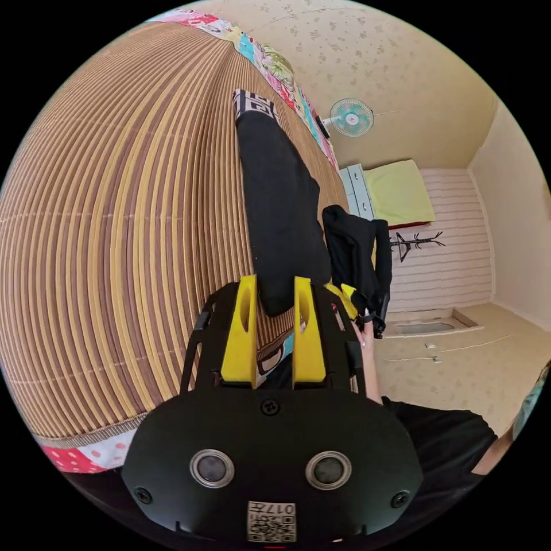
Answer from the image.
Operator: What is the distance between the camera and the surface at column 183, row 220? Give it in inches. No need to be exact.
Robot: 4 inches
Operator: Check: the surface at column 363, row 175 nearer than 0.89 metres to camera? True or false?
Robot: false
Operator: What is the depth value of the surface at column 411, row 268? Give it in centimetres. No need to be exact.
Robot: 204 centimetres
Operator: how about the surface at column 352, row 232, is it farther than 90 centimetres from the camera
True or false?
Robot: false
